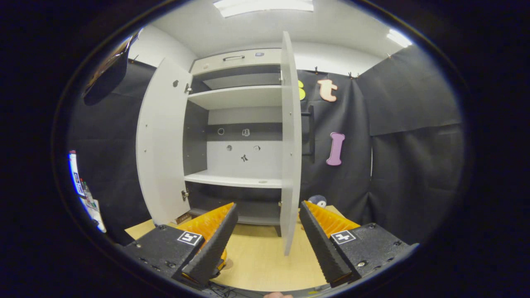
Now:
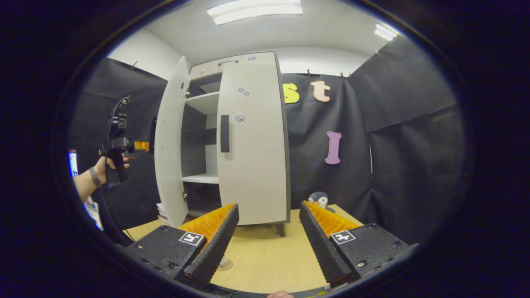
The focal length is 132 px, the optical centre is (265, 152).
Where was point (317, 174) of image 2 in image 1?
[318, 174]
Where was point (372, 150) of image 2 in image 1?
[373, 153]
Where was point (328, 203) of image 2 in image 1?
[327, 205]
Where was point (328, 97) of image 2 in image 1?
[334, 97]
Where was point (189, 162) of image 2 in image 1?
[190, 159]
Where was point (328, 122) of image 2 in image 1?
[332, 123]
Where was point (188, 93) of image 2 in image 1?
[190, 89]
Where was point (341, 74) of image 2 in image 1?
[349, 74]
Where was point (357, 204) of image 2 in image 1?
[354, 206]
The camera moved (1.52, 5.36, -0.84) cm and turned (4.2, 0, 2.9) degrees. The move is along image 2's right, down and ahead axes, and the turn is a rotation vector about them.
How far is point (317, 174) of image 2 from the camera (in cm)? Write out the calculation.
In image 1: (318, 174)
Lens distortion: small
Corrected for the turn = (318, 174) rotated by (-4.2, 0, -2.9) degrees = (320, 181)
Disparity in y = 181 − 174 = 7 px, too small to triangulate
Depth ≈ 96.4 cm
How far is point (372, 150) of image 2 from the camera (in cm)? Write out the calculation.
In image 1: (373, 153)
Lens distortion: too large to triangulate
Depth ≈ 86.5 cm
